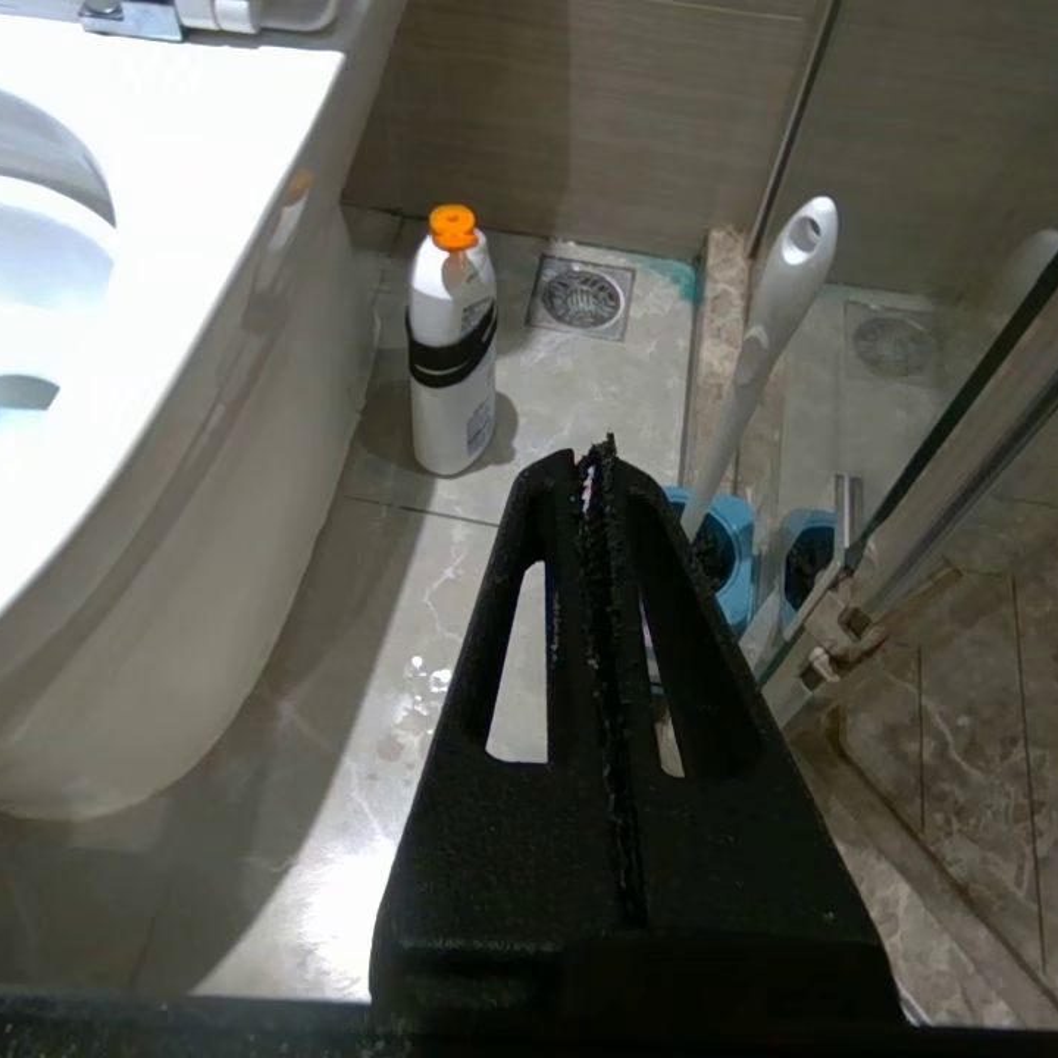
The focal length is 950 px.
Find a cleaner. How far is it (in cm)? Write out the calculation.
Pixel: (450, 344)
Endpoints: (407, 341), (495, 341)
Size in the image = 495 - 407 = 88 px
Real size ~ 6.9 cm
Depth = focal length * real size / size in the image = 950 * 6.9 / 88 = 74.5 cm
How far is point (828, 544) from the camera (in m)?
0.484
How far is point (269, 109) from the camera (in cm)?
49.2
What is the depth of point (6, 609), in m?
0.351
